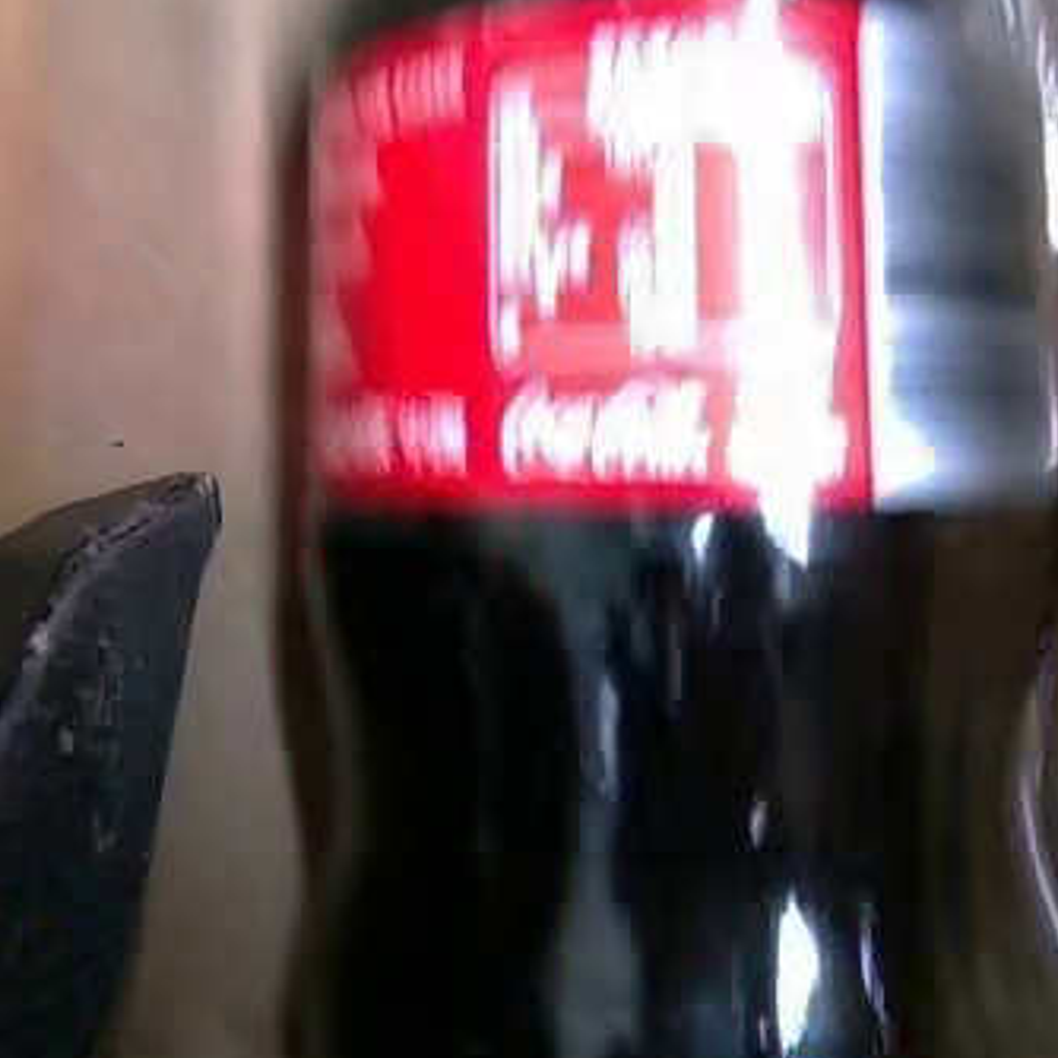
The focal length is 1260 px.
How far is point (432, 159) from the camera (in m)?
0.083
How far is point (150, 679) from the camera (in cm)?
8.5
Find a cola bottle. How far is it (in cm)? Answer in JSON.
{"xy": [679, 419], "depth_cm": 7.5}
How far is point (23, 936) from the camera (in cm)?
6.8
